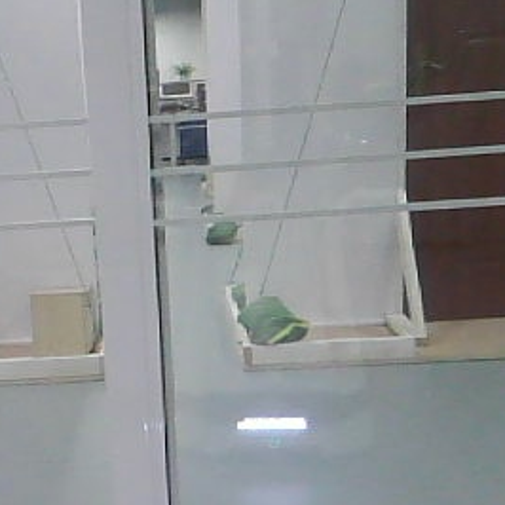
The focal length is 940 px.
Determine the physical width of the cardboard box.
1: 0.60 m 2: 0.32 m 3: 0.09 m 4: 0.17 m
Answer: 3
